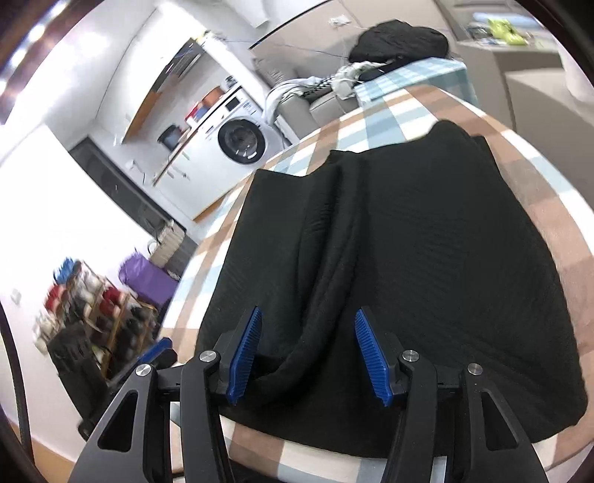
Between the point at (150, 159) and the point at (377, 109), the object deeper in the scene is the point at (150, 159).
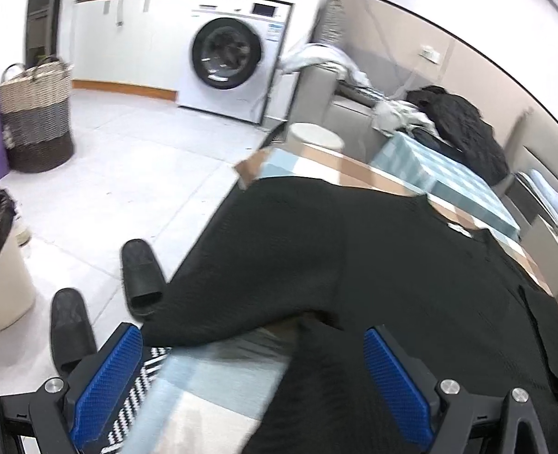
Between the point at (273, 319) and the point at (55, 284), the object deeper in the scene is the point at (55, 284).
